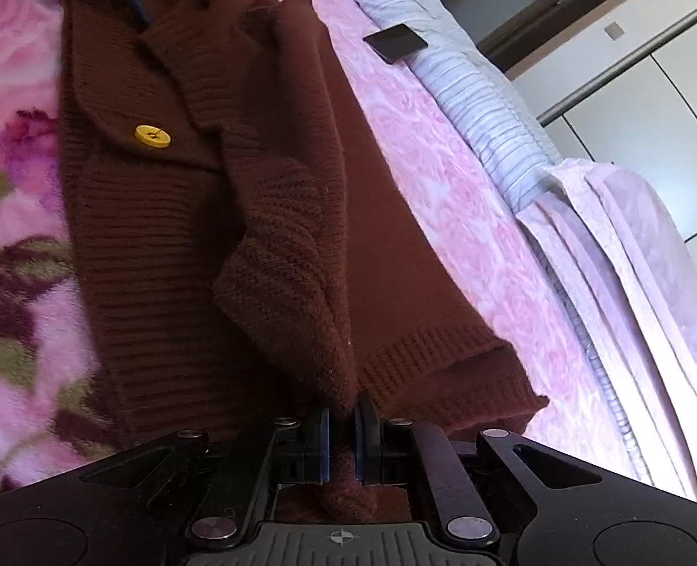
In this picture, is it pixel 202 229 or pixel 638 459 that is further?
pixel 638 459

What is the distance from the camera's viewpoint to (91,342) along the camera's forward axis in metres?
0.131

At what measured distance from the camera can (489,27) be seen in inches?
107.96

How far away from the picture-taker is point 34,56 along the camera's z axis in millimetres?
161

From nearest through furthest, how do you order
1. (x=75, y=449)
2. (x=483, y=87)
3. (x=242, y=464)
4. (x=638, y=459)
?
(x=242, y=464)
(x=75, y=449)
(x=638, y=459)
(x=483, y=87)

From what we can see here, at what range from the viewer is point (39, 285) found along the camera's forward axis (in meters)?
0.125

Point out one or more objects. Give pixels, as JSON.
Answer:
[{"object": "cardigan", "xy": [250, 222]}]

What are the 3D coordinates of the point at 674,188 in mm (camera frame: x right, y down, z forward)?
(1721, -512, 1796)

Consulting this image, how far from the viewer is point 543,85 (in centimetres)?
202.8

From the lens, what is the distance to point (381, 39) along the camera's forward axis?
28.36 inches

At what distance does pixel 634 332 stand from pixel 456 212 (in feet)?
1.335

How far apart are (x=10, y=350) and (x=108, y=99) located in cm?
13.0

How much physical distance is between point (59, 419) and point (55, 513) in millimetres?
75

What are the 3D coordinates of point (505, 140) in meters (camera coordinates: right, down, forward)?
(0.298, -0.273, 0.765)

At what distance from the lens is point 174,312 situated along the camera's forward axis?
0.148m

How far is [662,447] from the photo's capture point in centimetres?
55.4

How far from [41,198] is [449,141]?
2.159 feet

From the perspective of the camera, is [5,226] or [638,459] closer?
[5,226]
